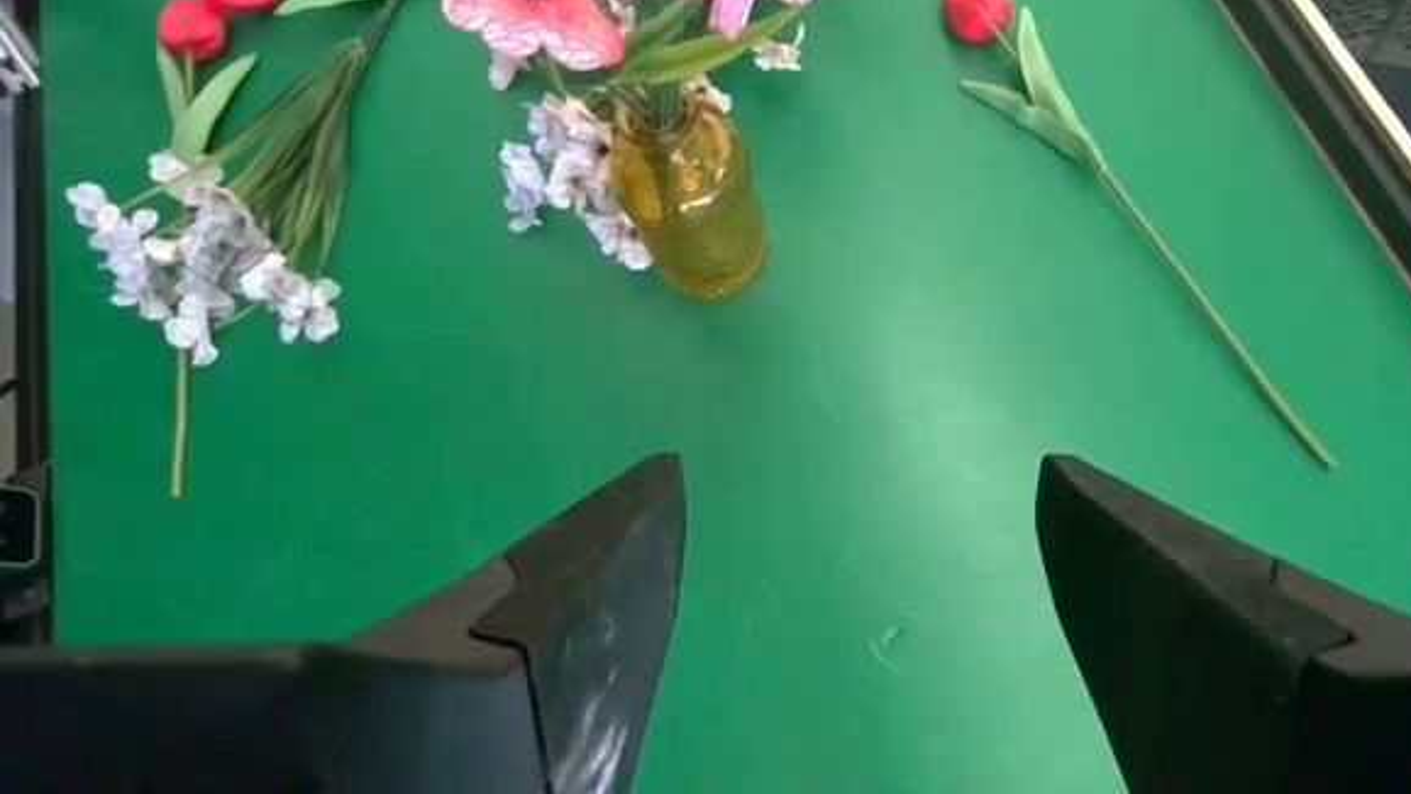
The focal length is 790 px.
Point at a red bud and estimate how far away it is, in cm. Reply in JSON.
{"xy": [980, 6], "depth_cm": 45.1}
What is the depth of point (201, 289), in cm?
43.8
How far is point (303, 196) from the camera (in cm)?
46.3
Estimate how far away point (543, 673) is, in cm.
6.0
